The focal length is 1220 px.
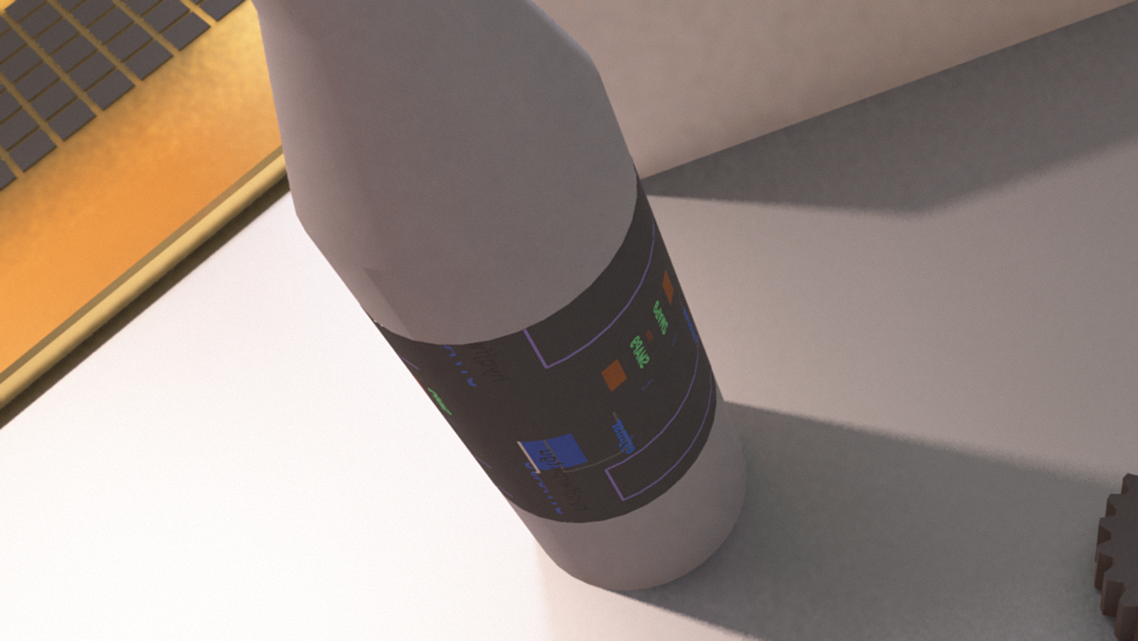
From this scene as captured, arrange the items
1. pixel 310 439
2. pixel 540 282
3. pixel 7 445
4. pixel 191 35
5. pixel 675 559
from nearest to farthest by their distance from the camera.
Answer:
1. pixel 540 282
2. pixel 675 559
3. pixel 310 439
4. pixel 7 445
5. pixel 191 35

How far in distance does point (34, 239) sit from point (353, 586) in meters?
0.20

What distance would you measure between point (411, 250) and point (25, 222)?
0.31 m

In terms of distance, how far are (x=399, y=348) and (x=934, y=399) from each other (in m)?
0.15

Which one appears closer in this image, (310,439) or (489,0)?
(489,0)

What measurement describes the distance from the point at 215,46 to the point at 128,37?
0.05 metres

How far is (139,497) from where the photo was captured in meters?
0.38

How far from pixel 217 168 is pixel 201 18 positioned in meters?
0.09

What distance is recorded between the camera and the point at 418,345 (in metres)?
0.23

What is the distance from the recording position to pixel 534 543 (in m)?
0.33

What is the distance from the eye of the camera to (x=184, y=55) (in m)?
0.48

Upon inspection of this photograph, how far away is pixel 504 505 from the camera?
33.4 cm

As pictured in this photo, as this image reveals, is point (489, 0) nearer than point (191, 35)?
Yes

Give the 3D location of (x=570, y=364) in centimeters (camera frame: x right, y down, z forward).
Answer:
(0.0, 0.8, 22.9)

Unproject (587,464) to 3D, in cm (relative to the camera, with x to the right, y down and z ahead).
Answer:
(0.4, 3.0, 25.7)

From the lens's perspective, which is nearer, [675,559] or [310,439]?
[675,559]

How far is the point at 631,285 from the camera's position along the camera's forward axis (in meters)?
0.23

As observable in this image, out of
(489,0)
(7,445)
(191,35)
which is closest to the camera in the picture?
(489,0)

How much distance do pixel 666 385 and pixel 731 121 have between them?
14.6cm

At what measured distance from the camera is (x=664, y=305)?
24.5 cm

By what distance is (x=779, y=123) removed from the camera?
1.248ft

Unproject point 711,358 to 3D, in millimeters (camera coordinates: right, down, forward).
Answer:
(40, 11, 341)

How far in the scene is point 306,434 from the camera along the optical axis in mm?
369
